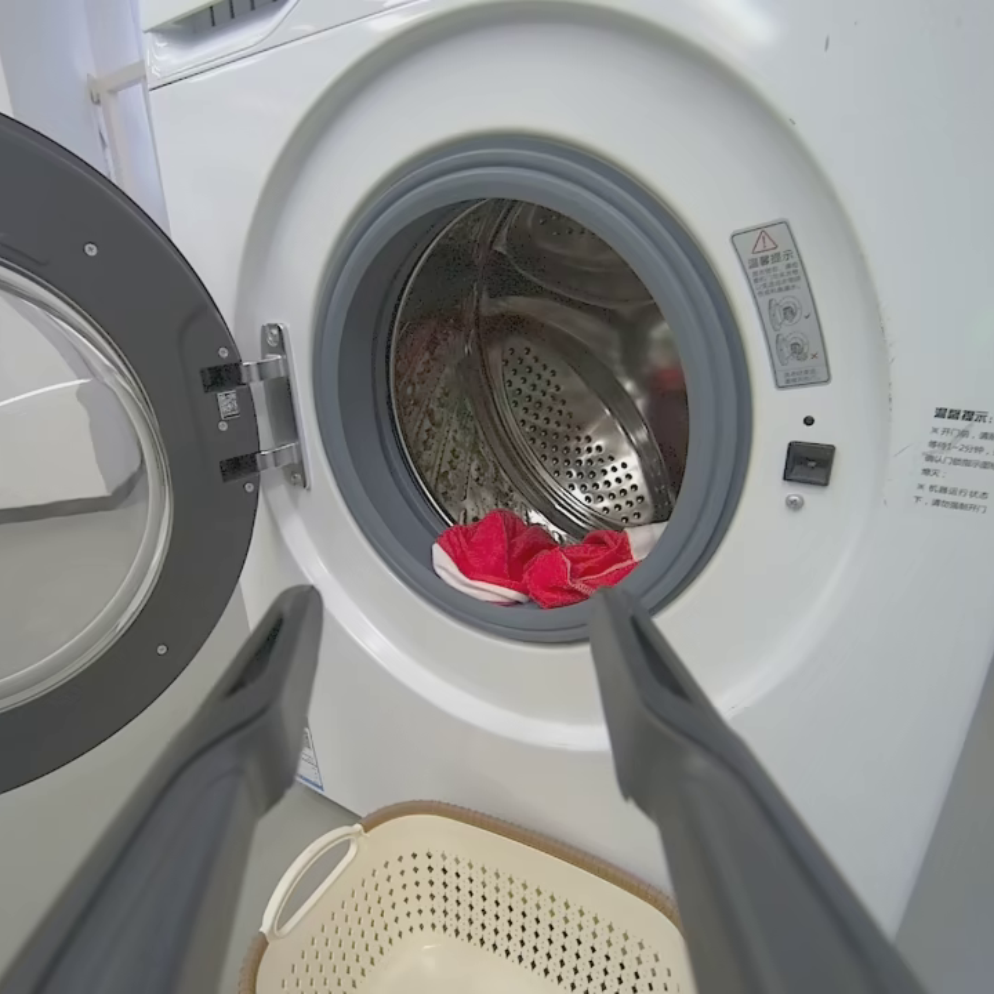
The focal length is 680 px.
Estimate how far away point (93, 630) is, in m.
0.484
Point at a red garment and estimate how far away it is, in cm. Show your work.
Pixel: (579, 568)
Edge pixels: (526, 591), (631, 549)
Span in the image = √((631 - 526)² + (591 - 549)²) = 113 px
Physical span ≈ 8.2 cm
Distance = focal length · physical span / span in the image = 680 · 8.2 / 113 = 49.3 cm
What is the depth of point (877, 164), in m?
0.271
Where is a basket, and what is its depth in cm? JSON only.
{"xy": [463, 906], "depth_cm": 55.7}
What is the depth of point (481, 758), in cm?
54.1
